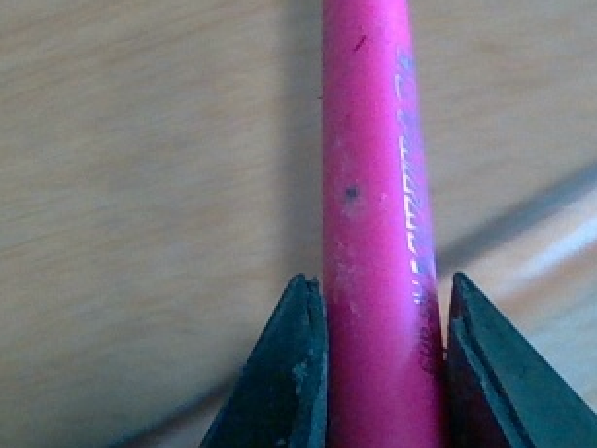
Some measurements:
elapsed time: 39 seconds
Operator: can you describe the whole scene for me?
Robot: a bright pink, pen-like stick with shiny lettering along its side runs up the middle of the view, with a dark gripper finger on either side of it. behind it is a light wood-grain surface with a dark diagonal line and a shiny patch on the right. the pink surface has a few small dark marks and scuffs.
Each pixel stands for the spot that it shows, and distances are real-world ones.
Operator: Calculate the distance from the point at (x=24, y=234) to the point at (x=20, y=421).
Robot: ~1.4in
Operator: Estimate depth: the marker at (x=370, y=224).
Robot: ~4.1in
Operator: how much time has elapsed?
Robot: 39 seconds
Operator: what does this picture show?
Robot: it shows a bright pink pen-like stick between two dark gripper fingers, over a light wood-grain surface.
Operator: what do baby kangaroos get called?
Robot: a baby kangaroo is called a joey.
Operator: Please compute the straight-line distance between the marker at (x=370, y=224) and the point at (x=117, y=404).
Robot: ~2.1in
